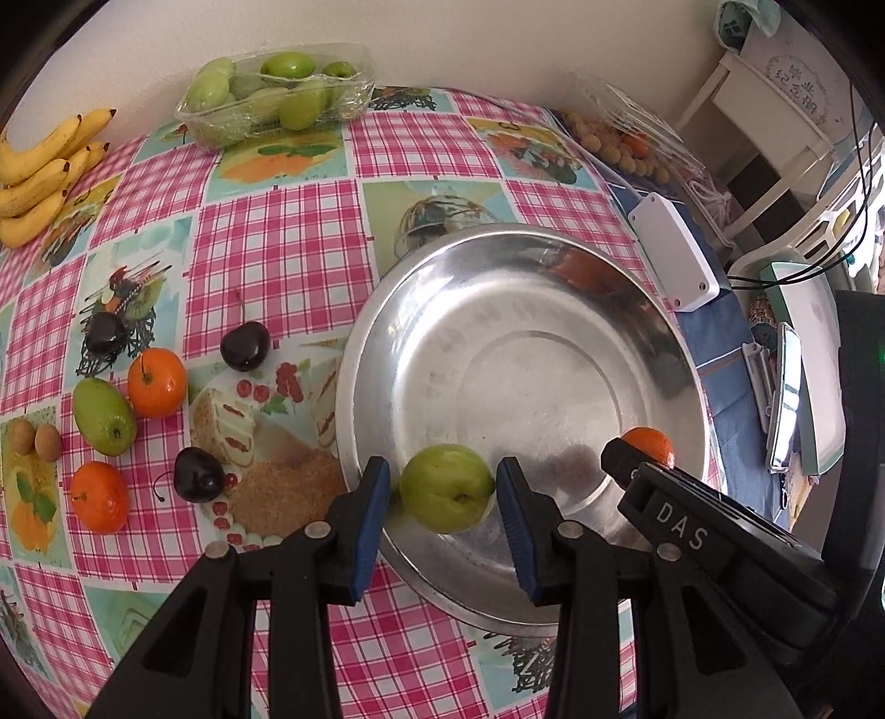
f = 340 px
Question: For the green apple @ <445, 487> and the steel bowl @ <386, 309>, whose distance to the camera is larger?
Answer: The steel bowl.

Question: Planning a pinch grasp: is the green apple @ <445, 487> narrower than the 0.7 inches finger gap? Reply YES or NO.
Answer: NO.

